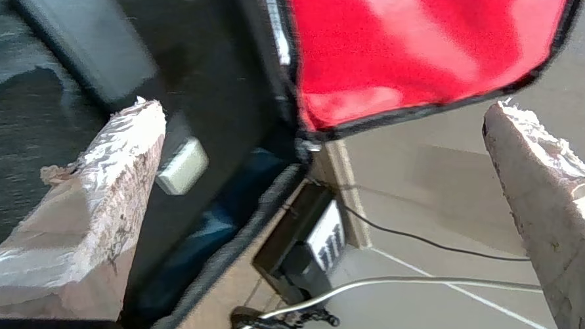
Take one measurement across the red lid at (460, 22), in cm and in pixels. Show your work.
Real span: about 17.5 cm
Edge pixels: (293, 22), (570, 22)
Span in pixels = 570 - 293 = 277 px
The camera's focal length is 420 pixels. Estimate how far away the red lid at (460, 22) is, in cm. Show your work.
Depth = focal length * real span / span in pixels = 420 * 17.5 / 277 = 26.5 cm
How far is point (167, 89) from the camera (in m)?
0.22
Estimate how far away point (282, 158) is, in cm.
30.8
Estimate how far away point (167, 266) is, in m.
0.26
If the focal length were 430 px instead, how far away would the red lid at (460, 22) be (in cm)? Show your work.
Depth = focal length * real span / span in pixels = 430 * 17.5 / 277 = 27.2 cm
